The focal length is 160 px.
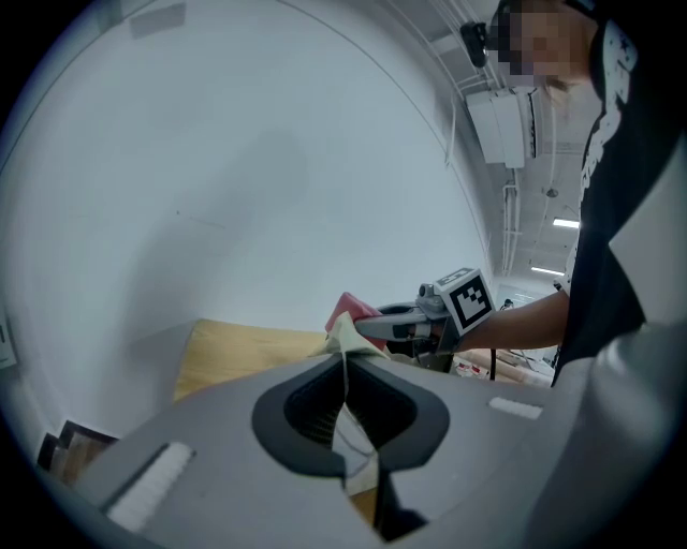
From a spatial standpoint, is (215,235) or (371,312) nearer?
(371,312)

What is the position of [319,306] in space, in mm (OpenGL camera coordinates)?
(-89, -122, -572)

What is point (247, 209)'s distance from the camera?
0.384 meters

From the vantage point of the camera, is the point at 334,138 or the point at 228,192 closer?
the point at 228,192

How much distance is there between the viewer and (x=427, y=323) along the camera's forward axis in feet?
0.642

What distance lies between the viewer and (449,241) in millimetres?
1184

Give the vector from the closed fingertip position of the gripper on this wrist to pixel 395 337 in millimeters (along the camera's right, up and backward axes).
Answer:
(62, -35, -95)

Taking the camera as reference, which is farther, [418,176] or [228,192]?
[418,176]

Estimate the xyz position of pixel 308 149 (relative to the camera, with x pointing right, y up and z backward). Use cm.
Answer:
(-11.5, 40.0, -44.4)

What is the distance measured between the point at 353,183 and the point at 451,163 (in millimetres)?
1195

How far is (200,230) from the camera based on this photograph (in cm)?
32.2

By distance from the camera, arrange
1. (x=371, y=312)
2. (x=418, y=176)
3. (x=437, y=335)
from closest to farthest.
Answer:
(x=437, y=335), (x=371, y=312), (x=418, y=176)

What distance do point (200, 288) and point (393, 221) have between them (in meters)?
0.777

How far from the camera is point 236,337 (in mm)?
350

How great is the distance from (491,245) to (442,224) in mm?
2811

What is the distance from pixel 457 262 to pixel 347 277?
135.0 centimetres

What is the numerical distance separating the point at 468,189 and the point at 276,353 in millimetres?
2190

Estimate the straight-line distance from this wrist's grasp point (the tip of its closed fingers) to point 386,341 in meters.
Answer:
0.160

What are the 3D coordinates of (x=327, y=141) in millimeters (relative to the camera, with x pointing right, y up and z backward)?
(-57, 462, -473)

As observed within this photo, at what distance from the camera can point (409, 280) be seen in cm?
89.3

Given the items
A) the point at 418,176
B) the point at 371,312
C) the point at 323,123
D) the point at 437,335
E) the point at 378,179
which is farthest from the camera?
the point at 418,176

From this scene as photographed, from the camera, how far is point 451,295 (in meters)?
0.177

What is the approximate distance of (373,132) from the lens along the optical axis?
0.574 m

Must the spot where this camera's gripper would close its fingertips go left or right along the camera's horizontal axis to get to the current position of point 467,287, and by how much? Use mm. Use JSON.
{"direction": "right", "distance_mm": 147}

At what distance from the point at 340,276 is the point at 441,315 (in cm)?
44.1

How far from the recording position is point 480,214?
184.4 centimetres

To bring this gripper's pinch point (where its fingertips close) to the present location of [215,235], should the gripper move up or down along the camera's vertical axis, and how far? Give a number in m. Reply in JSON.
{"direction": "up", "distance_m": 0.150}
